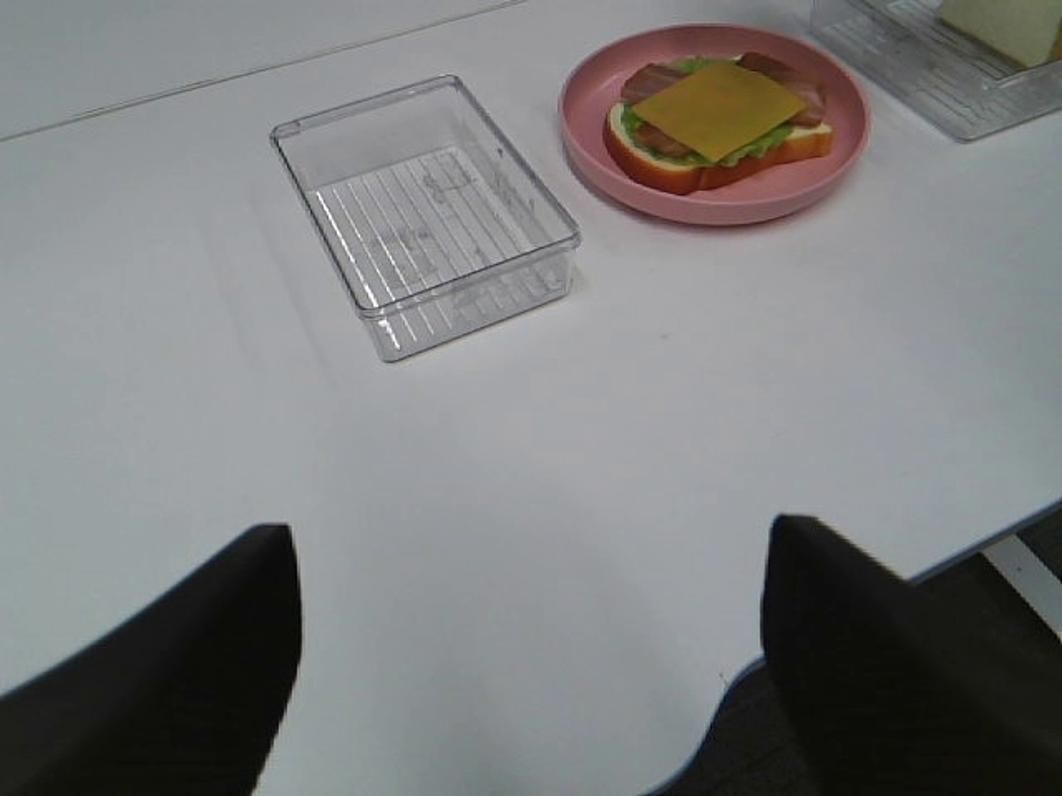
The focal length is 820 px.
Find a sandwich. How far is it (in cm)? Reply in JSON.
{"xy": [699, 123], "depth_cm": 54.7}
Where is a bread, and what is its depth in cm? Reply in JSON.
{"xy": [805, 141], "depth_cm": 55.1}
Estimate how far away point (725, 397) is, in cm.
44.3
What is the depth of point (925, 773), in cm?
7.8
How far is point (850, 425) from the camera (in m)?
0.428
